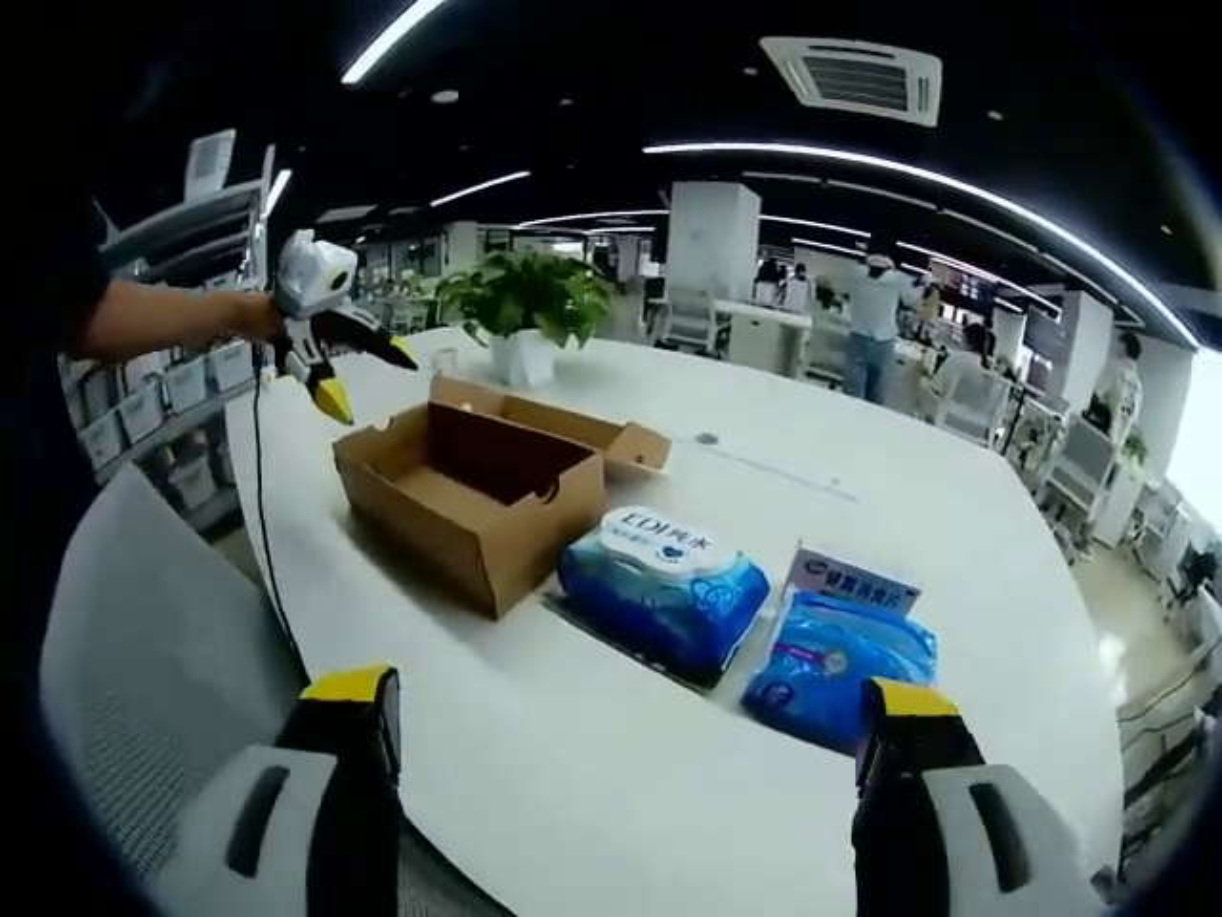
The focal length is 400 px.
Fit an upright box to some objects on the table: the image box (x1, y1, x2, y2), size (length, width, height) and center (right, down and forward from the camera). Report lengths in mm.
1. blue plastic package: [559, 506, 769, 686], [143, 77, 70], [37, 98, 286] mm

